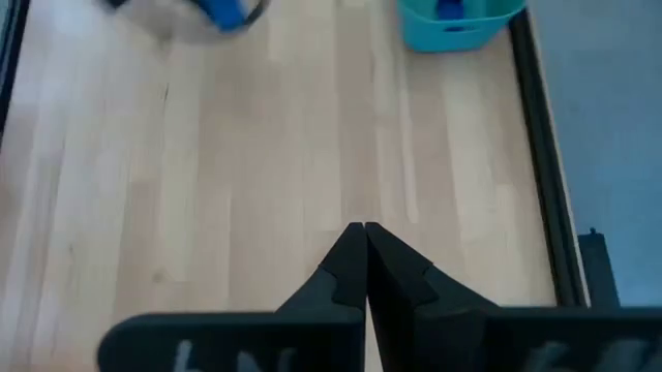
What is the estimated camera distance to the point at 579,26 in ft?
4.341

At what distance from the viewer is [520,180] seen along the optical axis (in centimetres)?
41.6

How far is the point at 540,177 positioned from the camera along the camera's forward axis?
40.8 cm

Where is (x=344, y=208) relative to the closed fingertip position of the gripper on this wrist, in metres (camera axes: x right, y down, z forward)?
(0.011, 0.008, 0.311)

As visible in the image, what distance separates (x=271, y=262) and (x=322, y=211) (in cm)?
8.8

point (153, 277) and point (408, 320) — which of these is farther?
point (153, 277)

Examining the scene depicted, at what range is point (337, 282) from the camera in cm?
6.7

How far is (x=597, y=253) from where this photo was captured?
2.331 ft

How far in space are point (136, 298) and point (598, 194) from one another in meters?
1.420

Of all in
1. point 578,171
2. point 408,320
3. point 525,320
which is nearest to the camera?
point 525,320

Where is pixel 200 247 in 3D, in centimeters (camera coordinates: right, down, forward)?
(-15.9, 7.6, 41.8)

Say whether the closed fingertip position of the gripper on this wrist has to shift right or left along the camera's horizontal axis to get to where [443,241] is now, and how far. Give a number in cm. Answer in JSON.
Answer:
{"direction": "right", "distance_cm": 12.9}

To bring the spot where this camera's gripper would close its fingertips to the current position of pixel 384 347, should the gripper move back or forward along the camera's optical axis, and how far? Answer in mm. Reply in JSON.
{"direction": "back", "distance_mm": 27}

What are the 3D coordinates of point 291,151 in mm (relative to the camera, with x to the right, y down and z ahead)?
(-48, -46, 441)

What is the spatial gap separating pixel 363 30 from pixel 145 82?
1.050 feet

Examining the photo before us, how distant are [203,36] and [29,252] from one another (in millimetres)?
370

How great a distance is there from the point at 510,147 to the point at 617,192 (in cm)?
108.5

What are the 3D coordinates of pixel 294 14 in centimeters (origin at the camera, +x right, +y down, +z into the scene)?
(-4.9, -25.1, 48.8)

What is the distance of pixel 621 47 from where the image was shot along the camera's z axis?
129.3cm

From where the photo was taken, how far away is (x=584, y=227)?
3.782ft

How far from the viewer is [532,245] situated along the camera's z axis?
15.66 inches

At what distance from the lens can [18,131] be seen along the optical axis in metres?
0.469

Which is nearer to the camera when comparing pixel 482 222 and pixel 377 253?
pixel 377 253

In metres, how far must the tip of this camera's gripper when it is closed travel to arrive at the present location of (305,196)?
0.320

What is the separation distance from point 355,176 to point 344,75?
0.143 m

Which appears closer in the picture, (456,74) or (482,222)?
(482,222)

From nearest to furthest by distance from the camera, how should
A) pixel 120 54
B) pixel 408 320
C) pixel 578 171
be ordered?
pixel 408 320, pixel 120 54, pixel 578 171
